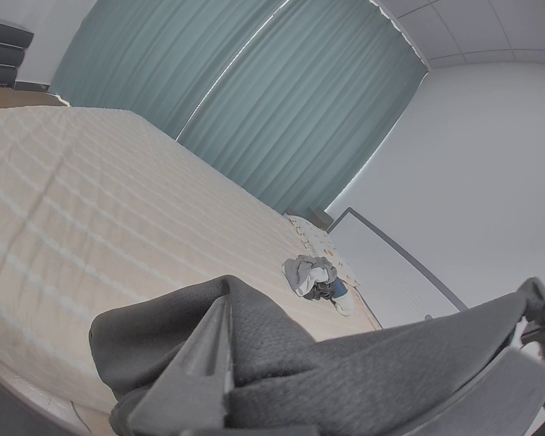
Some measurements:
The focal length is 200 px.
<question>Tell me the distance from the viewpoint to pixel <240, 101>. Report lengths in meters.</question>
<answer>~1.558 m</answer>
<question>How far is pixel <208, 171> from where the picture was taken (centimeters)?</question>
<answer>~126.8 cm</answer>
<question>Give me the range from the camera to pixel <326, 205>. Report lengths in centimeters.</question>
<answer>~221.8 cm</answer>
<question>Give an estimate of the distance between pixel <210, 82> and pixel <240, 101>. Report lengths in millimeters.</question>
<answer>~325 mm</answer>
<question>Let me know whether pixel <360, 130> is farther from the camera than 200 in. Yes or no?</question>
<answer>No</answer>
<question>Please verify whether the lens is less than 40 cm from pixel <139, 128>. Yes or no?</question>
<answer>No</answer>
